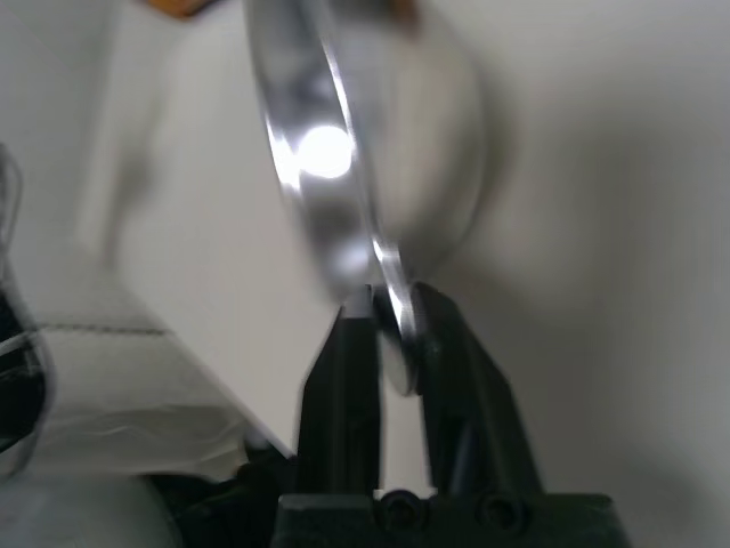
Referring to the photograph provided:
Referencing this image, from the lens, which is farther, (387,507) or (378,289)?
(378,289)

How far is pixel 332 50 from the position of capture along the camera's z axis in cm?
10.4

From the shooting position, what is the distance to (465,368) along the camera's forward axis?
3.11 inches

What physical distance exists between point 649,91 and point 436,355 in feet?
0.332

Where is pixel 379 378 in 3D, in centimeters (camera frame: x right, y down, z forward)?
(0.4, 1.8, 7.9)

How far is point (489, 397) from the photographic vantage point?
0.074 metres

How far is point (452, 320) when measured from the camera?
0.293ft

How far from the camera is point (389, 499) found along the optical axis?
0.061 metres

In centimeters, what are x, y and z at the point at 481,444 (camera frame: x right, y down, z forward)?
(1.9, 2.6, 6.9)

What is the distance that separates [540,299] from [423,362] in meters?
0.066

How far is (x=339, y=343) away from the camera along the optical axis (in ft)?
0.283

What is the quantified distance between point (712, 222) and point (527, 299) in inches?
1.92

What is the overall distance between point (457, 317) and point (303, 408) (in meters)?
0.035

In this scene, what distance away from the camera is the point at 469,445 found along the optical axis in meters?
0.070

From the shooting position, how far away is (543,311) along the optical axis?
0.132 metres

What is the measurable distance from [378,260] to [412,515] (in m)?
0.055

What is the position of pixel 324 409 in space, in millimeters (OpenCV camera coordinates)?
(-6, 22, 74)

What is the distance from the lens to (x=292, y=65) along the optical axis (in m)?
0.131

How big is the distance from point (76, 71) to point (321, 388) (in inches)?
37.55
